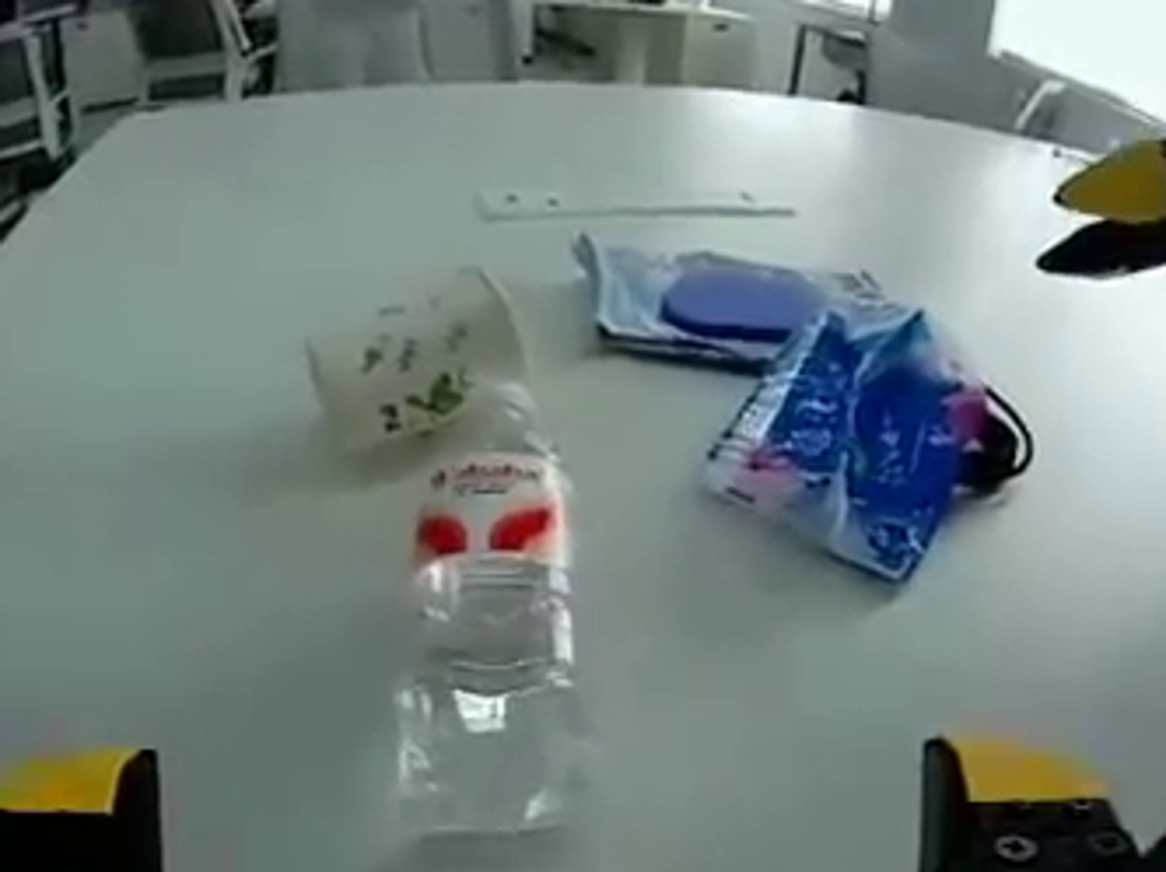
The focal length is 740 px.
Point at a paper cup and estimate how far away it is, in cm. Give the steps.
Position in the image: (397, 376)
Opposite edges: (324, 407), (511, 320)
Span in the image = √((511 − 324)² + (407 − 320)²) = 206 px
Actual span ≈ 8.9 cm
Depth = focal length × actual span ÷ span in the image = 740 × 8.9 ÷ 206 = 32.0 cm
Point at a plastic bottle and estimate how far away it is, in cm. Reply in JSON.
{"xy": [491, 702], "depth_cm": 18.8}
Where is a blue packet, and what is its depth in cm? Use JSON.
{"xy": [849, 439], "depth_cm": 28.3}
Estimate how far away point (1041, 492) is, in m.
0.334
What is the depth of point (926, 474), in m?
0.309
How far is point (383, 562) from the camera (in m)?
0.280
